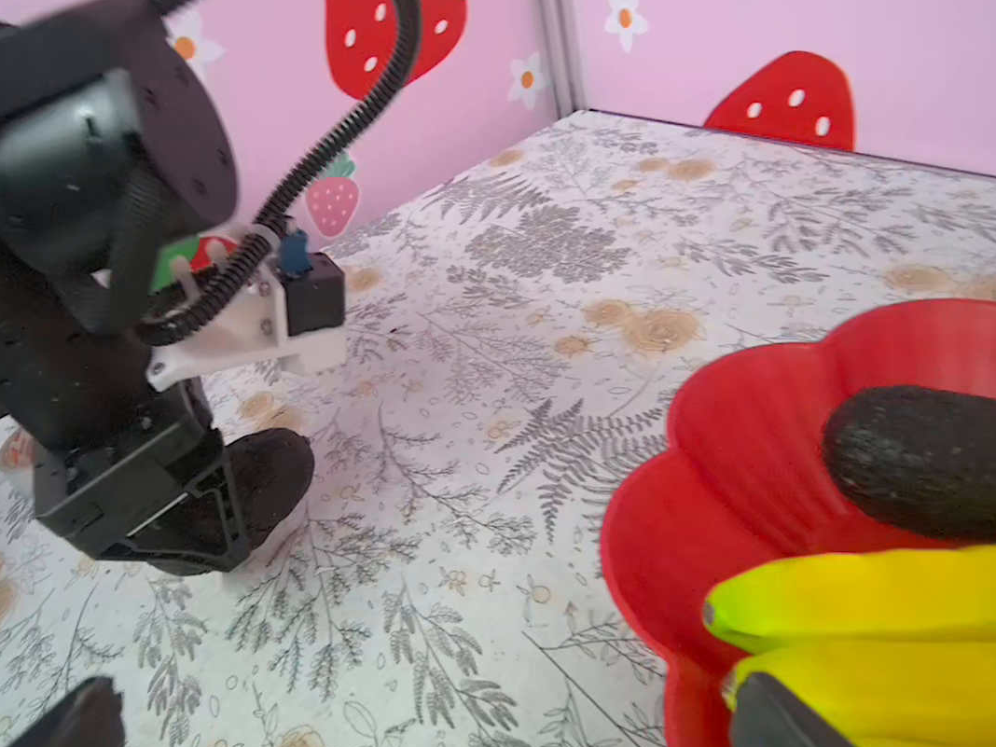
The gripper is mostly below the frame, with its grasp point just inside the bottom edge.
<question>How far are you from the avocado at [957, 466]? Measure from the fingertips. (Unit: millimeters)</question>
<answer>Roughly 226 millimeters</answer>
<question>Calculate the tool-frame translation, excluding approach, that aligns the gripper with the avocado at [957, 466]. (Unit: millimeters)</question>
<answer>189 millimeters to the right, 44 millimeters down</answer>
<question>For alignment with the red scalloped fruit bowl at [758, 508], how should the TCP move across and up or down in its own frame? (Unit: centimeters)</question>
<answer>14.0 centimeters to the right, 8.2 centimeters down</answer>
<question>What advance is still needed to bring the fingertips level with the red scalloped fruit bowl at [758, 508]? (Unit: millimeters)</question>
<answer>Roughly 142 millimeters</answer>
